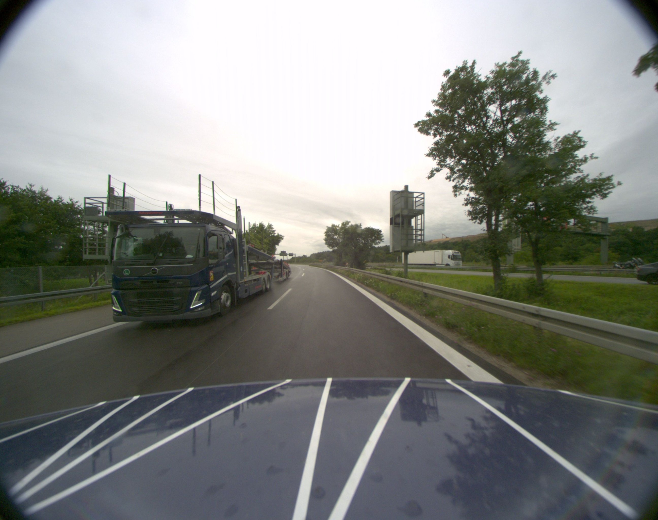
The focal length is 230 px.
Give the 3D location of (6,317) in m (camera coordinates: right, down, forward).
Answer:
(-11.19, 1.88, 8.00)

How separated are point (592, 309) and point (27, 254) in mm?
51265

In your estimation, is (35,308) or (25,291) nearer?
(35,308)

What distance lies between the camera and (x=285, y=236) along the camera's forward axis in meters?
64.3

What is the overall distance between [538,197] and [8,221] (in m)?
42.6

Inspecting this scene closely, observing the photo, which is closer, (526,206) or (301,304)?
(301,304)

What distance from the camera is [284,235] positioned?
64.3 metres

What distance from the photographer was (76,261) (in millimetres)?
34559

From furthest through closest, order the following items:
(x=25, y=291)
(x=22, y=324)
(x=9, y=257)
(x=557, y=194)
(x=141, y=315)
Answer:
(x=25, y=291), (x=9, y=257), (x=557, y=194), (x=22, y=324), (x=141, y=315)

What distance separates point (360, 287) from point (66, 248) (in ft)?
151

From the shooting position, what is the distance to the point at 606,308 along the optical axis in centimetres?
1162

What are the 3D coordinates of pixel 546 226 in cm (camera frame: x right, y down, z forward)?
(1302, -216, 1390)

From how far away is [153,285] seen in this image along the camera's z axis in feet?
18.8

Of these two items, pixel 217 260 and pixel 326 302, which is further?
pixel 326 302

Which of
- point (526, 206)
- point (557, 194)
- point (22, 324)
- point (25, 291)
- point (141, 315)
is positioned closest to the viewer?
point (141, 315)

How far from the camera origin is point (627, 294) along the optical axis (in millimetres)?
13138

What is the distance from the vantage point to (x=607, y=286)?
14.5m

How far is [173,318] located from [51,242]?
1516 inches

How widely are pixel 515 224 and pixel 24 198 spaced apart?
45.3 meters

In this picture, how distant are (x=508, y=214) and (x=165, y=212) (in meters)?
16.2

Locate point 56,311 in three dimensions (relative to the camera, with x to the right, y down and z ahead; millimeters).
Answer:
(-10921, 1931, 9209)

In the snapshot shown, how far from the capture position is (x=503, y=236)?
28.9ft

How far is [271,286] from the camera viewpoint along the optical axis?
43.5 feet
